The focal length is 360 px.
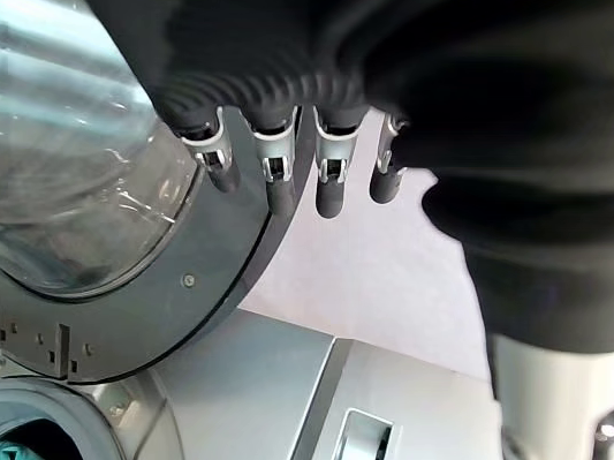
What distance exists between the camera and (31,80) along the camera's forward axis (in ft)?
0.839

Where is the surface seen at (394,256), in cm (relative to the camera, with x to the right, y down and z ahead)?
(21.3, 6.6, 86.9)

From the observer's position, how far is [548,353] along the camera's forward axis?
2.43 inches

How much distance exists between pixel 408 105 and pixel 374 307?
2.559 ft

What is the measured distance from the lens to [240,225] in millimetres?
233

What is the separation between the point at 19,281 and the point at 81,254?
0.075 m

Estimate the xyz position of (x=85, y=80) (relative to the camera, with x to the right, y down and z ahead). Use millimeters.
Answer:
(-154, -103, 262)

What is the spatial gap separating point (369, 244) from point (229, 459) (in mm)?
690

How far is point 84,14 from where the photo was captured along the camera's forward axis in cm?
25.7

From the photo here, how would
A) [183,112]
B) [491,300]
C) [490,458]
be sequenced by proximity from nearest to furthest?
[491,300]
[183,112]
[490,458]

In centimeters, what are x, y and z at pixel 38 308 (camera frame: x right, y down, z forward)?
(-22.3, 6.6, 29.7)

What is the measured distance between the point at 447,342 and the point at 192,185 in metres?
0.676

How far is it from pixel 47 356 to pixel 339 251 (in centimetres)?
67.3

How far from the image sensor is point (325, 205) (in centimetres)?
17.4

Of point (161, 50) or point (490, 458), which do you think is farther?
point (490, 458)

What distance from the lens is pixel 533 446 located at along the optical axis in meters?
0.074

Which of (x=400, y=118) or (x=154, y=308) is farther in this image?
(x=154, y=308)

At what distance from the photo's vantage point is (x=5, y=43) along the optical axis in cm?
24.6

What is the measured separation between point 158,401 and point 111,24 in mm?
288

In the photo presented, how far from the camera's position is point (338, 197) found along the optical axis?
16.8cm

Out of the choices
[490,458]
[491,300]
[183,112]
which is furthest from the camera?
[490,458]

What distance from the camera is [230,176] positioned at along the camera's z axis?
16.8 centimetres

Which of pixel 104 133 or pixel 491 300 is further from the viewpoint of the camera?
pixel 104 133
